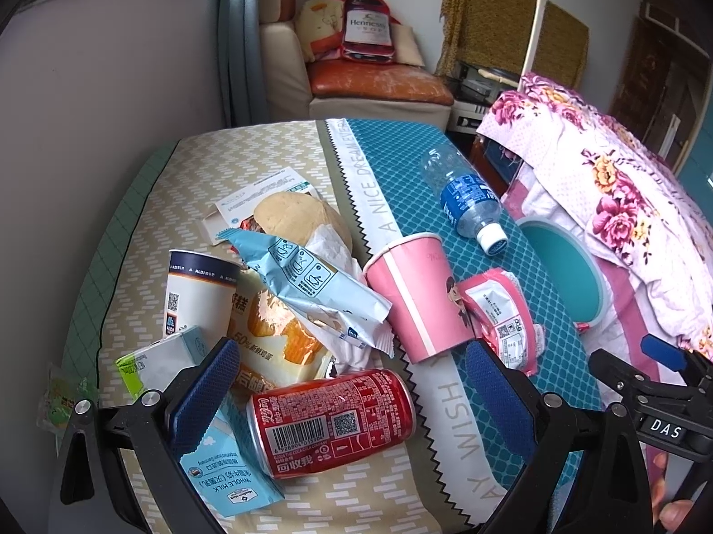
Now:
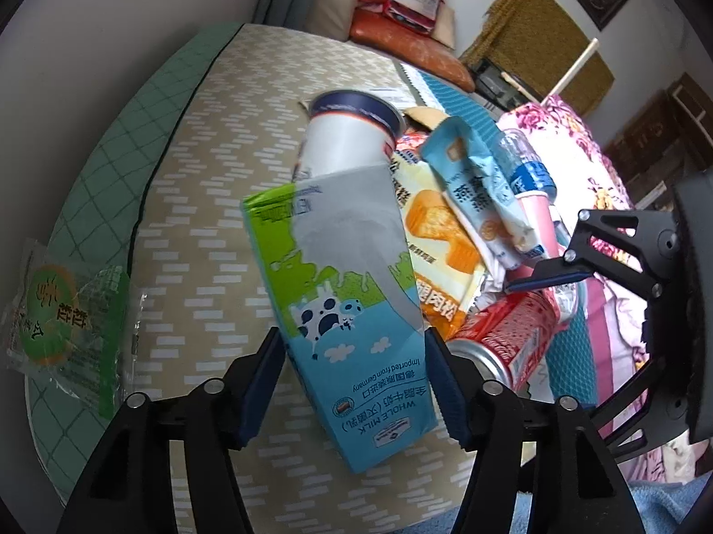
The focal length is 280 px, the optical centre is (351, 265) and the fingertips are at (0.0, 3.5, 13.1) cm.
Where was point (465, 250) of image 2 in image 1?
[302, 341]
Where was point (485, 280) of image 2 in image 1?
[334, 364]
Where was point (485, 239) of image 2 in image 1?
[318, 326]
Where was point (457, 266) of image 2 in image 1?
[293, 358]
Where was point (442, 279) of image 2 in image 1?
[278, 374]
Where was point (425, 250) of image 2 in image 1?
[264, 347]
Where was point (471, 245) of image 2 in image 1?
[307, 335]
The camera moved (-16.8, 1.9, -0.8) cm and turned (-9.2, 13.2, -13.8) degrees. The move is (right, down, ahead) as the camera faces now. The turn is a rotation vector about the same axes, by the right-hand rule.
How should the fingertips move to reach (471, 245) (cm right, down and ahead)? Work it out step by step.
In image 1: (307, 335)
Lens distortion: small
Corrected for the turn = (307, 335) rotated by (9.2, -13.2, 13.8) degrees = (228, 271)
Parallax in x = 228 - 471 = -243 px
Pixels from centre = 228 - 351 = -123 px
Depth = (focal length · move right - pixels from centre · move ahead) / parallax = (280 · (-16.8) - (-123) · (-0.8)) / (-243) = (-4704 - 98.4) / (-243) = -4802.4 / (-243) = 19.8 cm
Right of the camera ≈ 9.1 cm
Down from the camera ≈ -1.5 cm
From the fingertips = (right, down, depth) - fingertips = (9.1, -1.5, 19.8) - (0.0, 3.5, 13.1) = (9.1, -5.0, 6.7) cm
If I closed now, would that point be between the fingertips? no
